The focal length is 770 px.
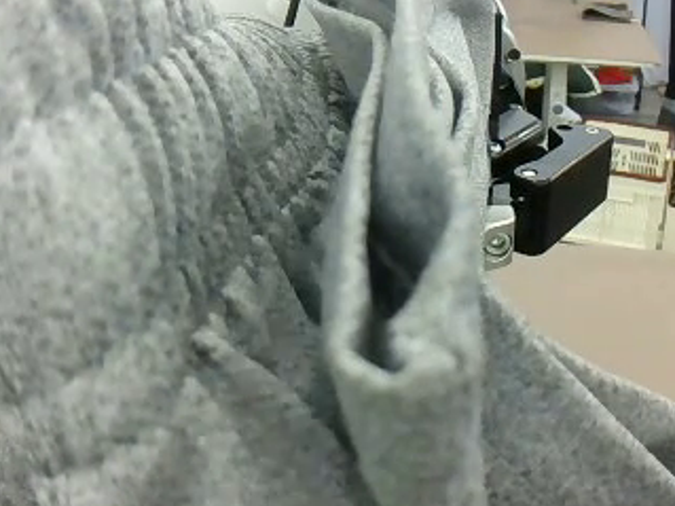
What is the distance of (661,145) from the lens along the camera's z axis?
1808 mm

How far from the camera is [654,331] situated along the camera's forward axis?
0.66 meters

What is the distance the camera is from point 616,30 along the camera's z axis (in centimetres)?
227.4

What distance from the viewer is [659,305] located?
0.70 metres

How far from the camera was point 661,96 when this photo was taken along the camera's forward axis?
3.87 metres

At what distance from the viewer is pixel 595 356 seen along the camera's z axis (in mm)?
640

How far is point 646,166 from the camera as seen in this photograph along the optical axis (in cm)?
171.8
